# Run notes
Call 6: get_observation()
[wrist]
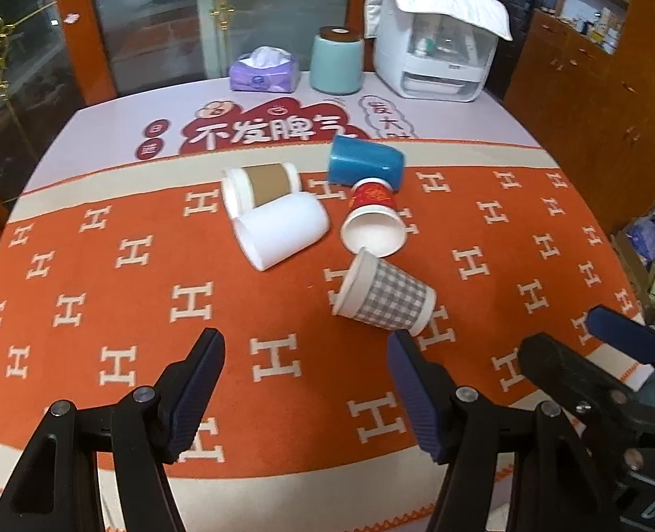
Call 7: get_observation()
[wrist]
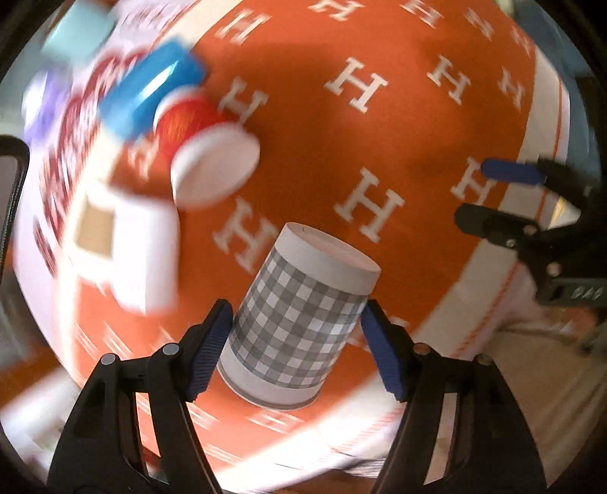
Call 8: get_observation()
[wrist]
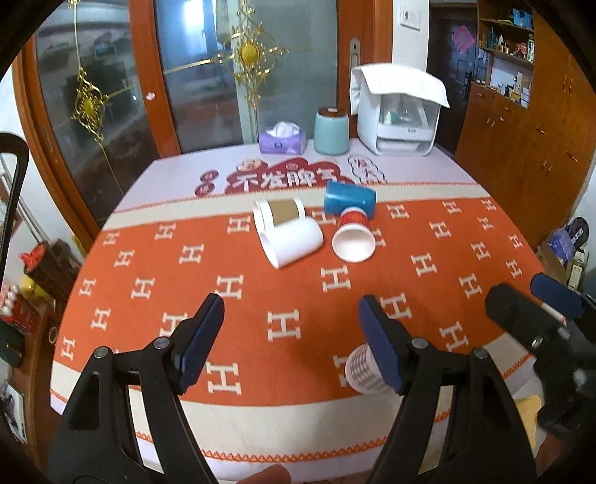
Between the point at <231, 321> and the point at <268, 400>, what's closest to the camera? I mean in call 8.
Out of the point at <231, 321> and the point at <268, 400>, closest to the camera is the point at <268, 400>.
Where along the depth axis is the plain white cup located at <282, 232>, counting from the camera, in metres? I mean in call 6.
The distance between the lens and the plain white cup located at <282, 232> is 0.323 metres.
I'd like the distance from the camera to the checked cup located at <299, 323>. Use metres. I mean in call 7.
The camera is separated from the checked cup located at <299, 323> by 0.095 metres.
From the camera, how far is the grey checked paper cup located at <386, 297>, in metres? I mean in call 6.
The estimated depth of the grey checked paper cup located at <386, 297> from the camera is 0.280 metres.
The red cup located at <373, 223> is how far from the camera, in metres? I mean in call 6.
The estimated depth of the red cup located at <373, 223> from the camera is 0.340 metres.
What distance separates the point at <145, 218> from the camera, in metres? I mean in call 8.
Measured from the camera, the point at <145, 218> is 0.498 metres away.
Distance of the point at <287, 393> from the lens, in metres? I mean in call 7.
In camera coordinates, the point at <287, 393> has a depth of 0.100 metres.
